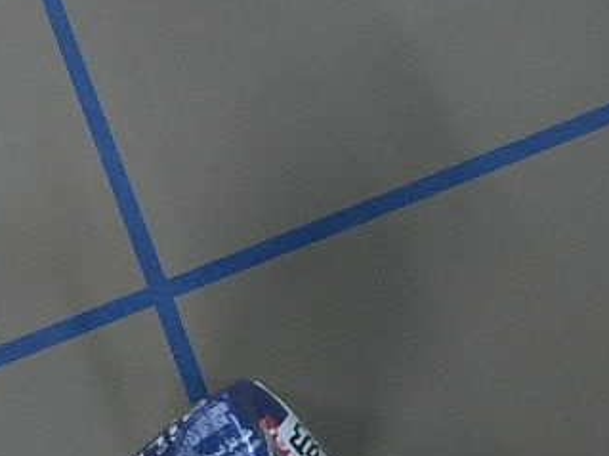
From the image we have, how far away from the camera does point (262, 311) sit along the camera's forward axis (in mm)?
441

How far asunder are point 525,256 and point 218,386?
162 millimetres

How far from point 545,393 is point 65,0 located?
1.035 ft

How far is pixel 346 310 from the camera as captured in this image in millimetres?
443

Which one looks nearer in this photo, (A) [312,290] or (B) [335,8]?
(A) [312,290]

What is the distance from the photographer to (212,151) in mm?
456

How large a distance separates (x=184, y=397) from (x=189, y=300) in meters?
0.047

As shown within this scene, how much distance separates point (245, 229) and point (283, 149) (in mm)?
46

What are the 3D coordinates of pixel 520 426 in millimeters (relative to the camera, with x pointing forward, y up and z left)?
(436, -92, -99)

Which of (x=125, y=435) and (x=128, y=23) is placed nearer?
(x=125, y=435)

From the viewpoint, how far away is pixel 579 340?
0.445 m

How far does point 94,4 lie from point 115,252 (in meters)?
0.138

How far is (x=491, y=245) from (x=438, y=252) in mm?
26

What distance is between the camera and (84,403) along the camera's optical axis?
430mm

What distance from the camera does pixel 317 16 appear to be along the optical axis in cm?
47.2

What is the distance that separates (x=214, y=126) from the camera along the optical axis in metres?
0.458

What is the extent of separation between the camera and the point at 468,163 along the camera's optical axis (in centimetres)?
46.0

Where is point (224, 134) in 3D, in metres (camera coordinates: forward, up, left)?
(0.458, 0.048, 0.041)

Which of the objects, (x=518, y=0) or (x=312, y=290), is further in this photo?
(x=518, y=0)

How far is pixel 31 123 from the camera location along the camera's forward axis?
45.5cm

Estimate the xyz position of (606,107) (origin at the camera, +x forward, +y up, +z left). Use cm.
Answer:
(46.8, 6.1, -15.1)
